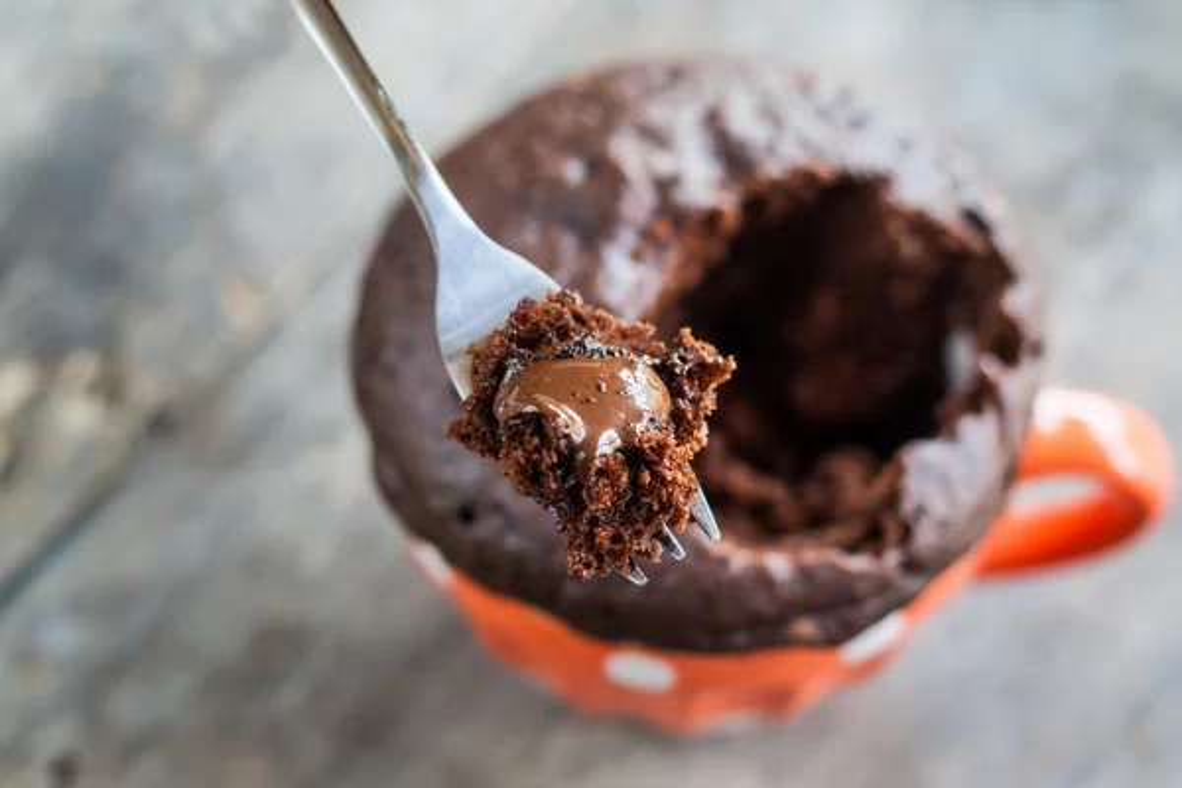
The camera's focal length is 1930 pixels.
Q1. In terms of distance from the camera, by what margin does point (73, 658) exceed the orange mug near (822, 672)? Report lengths in metres.
A1. approximately 0.050 m

Q2. The mug handle near (1092, 456) to point (95, 367), how far? Report lengths in metres.
A2. approximately 0.165 m

Q3. is the mug handle near (1092, 456) more distant from the lens than point (95, 367)
Answer yes or no.
A3. no

Q4. Quick one: depth of the molten chocolate center? Report lengths in metres.
A4. approximately 0.211 m

Q5. Does the gap between the lens and point (1163, 113) exceed 0.5 m? Answer yes or no.
A5. no

Q6. I'd like the distance from the camera to point (714, 633). Report lengths in metres.
A6. approximately 0.246 m

